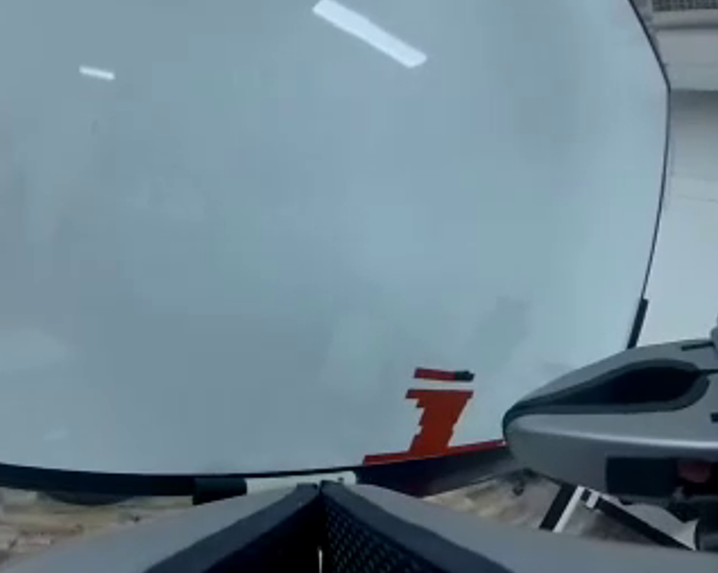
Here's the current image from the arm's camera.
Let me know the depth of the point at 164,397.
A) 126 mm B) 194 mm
B) 194 mm
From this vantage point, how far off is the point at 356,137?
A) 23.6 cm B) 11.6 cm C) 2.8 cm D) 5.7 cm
A) 23.6 cm
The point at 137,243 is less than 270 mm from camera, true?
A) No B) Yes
B) Yes
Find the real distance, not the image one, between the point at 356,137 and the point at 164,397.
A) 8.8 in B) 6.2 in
A) 8.8 in
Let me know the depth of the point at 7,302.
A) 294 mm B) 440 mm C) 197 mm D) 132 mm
D) 132 mm
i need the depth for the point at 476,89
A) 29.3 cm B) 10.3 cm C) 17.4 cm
A) 29.3 cm
